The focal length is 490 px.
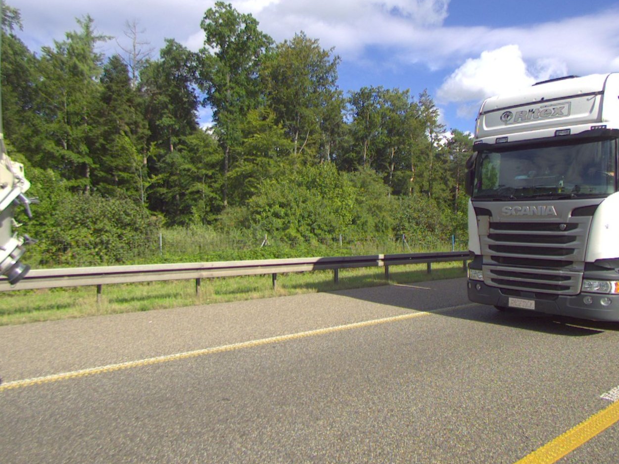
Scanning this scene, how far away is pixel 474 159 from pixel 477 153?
110 mm

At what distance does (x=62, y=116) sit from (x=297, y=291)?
58.8 metres

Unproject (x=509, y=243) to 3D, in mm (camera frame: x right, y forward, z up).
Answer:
(3095, 7666, -167)

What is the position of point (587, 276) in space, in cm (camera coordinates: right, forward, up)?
(383, 685, -59)

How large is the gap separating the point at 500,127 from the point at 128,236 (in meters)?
12.9

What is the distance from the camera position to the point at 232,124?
5664 centimetres

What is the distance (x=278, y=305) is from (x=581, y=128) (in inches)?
220

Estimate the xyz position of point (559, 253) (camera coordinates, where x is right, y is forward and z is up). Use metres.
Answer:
(3.69, 7.32, -0.30)

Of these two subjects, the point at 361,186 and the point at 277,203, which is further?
the point at 361,186

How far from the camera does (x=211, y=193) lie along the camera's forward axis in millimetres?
53014

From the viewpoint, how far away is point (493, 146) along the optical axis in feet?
26.1

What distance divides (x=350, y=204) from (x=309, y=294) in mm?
15975

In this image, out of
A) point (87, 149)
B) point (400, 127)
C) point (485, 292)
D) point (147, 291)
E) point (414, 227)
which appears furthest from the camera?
point (400, 127)

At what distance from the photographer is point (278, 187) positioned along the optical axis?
24.2m

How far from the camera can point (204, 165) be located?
58214mm

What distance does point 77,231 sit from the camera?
15550mm

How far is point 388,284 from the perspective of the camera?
12.6 metres

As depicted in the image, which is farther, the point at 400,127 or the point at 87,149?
the point at 400,127

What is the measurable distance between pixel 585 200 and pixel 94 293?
9.59 m

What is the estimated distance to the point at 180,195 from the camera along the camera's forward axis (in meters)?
66.5

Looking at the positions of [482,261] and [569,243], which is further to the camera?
[482,261]

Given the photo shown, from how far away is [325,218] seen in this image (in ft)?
76.2

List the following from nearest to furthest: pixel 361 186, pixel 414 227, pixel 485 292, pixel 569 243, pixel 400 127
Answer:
pixel 569 243 < pixel 485 292 < pixel 414 227 < pixel 361 186 < pixel 400 127
